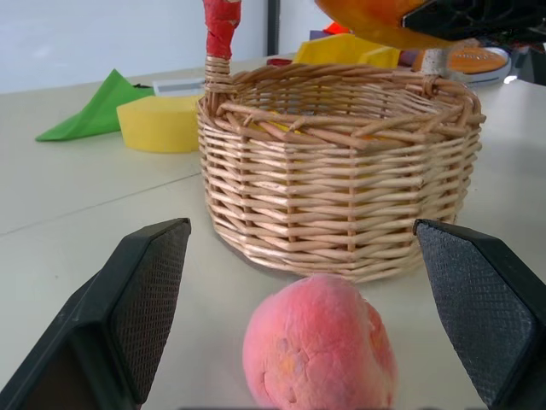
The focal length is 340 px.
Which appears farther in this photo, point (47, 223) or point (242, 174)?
point (47, 223)

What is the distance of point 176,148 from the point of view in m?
0.38

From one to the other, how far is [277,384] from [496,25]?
206mm

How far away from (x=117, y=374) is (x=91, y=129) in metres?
0.42

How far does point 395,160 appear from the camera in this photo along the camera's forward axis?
0.18 meters

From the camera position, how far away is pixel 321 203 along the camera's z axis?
0.19 metres

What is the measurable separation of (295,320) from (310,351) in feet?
0.04

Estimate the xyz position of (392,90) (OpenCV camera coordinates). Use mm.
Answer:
(110, -107, 307)

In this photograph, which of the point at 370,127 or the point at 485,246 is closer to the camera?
the point at 485,246

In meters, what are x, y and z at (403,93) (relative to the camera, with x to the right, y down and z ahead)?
(0.116, -0.100, 0.298)

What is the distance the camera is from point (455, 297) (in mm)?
81

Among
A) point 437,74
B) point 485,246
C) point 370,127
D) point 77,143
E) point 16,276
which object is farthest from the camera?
point 77,143

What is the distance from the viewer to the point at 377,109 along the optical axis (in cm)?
32.5

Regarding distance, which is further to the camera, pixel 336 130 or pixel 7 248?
pixel 7 248

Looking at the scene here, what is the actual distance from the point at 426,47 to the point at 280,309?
6.97 inches

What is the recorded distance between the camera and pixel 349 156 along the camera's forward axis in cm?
17.8

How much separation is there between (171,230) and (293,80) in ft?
0.91

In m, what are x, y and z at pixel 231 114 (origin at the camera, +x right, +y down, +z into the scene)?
(-0.025, -0.055, 0.200)

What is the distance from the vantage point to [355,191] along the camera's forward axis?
7.31 inches

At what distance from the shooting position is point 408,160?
18.2cm

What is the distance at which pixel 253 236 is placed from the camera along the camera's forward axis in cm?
22.5

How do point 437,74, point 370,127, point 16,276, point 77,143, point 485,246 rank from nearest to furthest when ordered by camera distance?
point 485,246, point 370,127, point 16,276, point 437,74, point 77,143

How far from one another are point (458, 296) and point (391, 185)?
115 millimetres
